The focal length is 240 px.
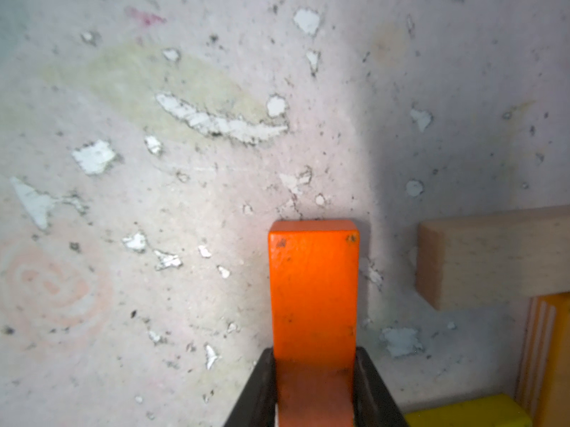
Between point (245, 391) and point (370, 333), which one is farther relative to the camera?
point (370, 333)

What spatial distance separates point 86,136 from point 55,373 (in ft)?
0.271

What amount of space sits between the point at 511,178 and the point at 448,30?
5.7 cm

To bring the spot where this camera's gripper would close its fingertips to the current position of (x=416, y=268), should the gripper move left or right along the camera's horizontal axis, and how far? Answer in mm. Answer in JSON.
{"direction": "right", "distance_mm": 44}

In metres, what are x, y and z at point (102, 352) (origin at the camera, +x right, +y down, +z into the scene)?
(-0.067, 0.048, 0.095)

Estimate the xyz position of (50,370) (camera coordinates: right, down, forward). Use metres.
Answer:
(-0.086, 0.054, 0.096)

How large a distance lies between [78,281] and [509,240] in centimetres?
15.2

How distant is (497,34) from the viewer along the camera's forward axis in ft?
0.254

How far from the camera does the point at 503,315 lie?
0.099 m

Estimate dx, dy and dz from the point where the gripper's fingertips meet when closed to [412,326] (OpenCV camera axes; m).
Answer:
(0.045, -0.008, 0.005)

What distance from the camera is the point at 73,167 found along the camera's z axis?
0.083 metres

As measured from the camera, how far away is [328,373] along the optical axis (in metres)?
0.083

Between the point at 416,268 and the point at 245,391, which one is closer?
the point at 245,391

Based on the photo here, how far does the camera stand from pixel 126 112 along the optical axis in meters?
0.080

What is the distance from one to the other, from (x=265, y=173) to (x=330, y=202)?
0.082ft

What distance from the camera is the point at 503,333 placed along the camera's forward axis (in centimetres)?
10.1

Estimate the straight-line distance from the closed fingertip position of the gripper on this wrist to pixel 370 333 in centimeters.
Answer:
2.8

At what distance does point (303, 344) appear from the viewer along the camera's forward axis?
81 mm

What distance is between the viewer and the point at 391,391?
10.4cm

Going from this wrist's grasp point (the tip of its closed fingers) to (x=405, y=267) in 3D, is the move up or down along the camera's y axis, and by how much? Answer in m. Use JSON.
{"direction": "up", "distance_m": 0.033}

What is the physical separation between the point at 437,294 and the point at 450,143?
0.171ft

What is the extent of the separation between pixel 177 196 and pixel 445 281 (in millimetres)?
97

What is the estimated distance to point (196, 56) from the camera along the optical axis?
78 mm

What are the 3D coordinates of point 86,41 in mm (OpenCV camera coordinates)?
(-56, -46, 77)
